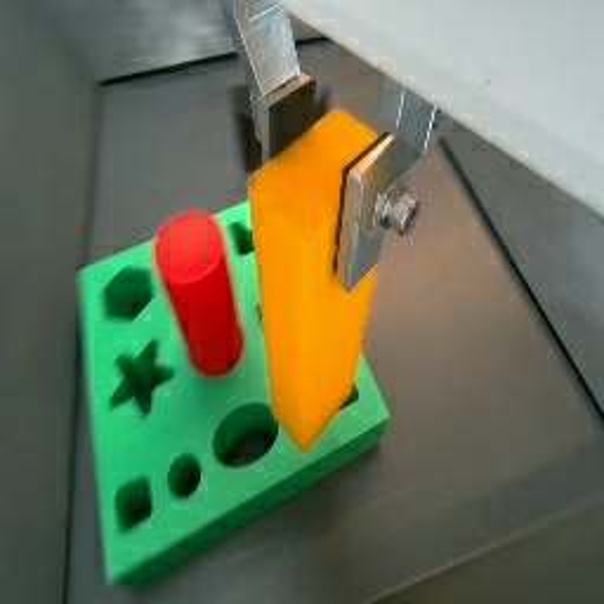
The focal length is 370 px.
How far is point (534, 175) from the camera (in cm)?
43.6
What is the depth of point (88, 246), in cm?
45.8
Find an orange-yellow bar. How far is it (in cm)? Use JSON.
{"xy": [312, 329], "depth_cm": 15.9}
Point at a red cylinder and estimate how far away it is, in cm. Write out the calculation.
Pixel: (189, 248)
Edges: (171, 300), (229, 288)
Apparent span = sqrt((229 - 171)^2 + (300 - 288)^2) = 59 px
True span: about 4.0 cm
Depth = focal length * true span / apparent span = 370 * 4.0 / 59 = 25.1 cm
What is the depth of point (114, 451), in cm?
29.6
